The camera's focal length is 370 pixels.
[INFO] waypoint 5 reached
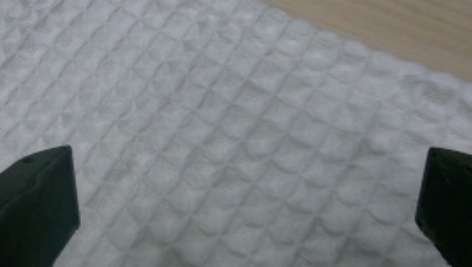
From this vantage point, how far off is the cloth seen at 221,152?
Depth: 140 mm.
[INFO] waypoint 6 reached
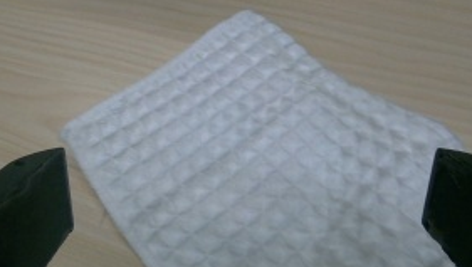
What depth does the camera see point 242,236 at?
Around 175 mm.
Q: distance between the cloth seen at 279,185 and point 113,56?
About 142 mm apart.
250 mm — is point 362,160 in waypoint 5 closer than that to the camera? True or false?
true
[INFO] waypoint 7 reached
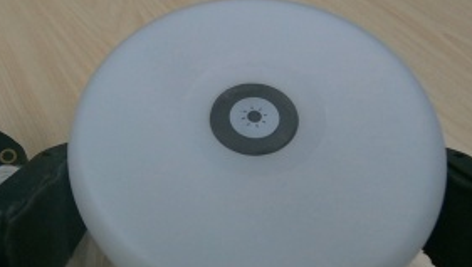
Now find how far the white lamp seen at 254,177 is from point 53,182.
It comes to 40 mm.
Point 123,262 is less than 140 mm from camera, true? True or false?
true
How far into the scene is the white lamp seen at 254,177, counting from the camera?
Maybe 73 mm.
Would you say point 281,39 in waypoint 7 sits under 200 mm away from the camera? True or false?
true
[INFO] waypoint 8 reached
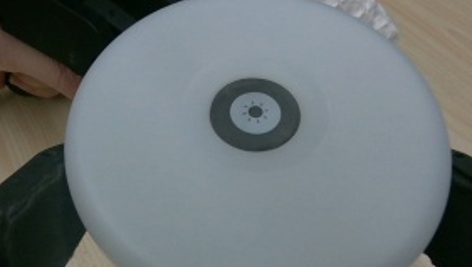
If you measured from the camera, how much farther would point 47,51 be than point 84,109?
71 mm.
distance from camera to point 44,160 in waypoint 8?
Point 44,160 in waypoint 8 sits about 73 mm away.
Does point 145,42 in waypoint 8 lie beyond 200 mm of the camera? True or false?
false
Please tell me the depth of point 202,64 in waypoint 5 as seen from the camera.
Around 158 mm.
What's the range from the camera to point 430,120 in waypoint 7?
Depth: 75 mm.
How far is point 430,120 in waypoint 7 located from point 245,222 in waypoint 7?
~42 mm
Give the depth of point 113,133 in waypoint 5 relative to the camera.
Depth: 146 mm.
